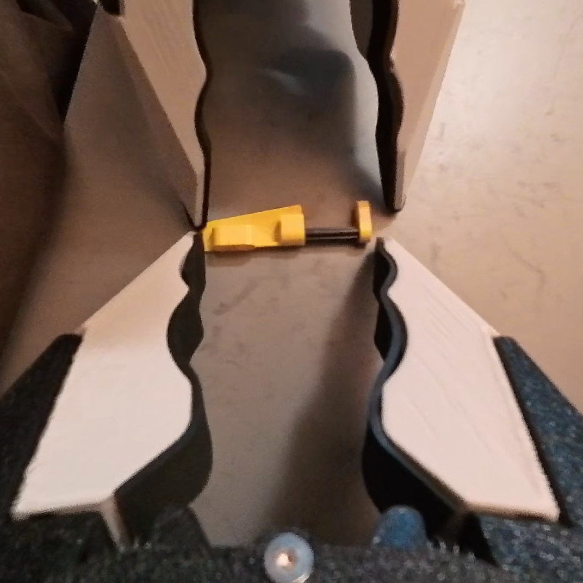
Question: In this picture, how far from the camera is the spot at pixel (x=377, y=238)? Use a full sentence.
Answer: From the lens, the spot at pixel (x=377, y=238) is about 15.1 cm away.

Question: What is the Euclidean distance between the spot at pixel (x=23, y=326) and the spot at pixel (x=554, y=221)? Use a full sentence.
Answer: distance from the spot at pixel (x=23, y=326) to the spot at pixel (x=554, y=221) is roughly 19.2 cm

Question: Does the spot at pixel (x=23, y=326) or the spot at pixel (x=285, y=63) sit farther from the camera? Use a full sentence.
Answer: Between the spot at pixel (x=23, y=326) and the spot at pixel (x=285, y=63), the greater distance from the camera belongs to the spot at pixel (x=285, y=63).

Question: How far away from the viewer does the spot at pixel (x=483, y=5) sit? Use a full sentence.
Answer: The spot at pixel (x=483, y=5) lies at roughly 18.0 cm from the camera.

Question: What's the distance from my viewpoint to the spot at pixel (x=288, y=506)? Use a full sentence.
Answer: Relative to the camera, the spot at pixel (x=288, y=506) sits at a depth of 13.9 cm.

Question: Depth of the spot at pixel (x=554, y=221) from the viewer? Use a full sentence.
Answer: In this image, the depth of the spot at pixel (x=554, y=221) is roughly 16.1 cm.

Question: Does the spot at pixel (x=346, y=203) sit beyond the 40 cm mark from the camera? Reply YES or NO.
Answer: NO.

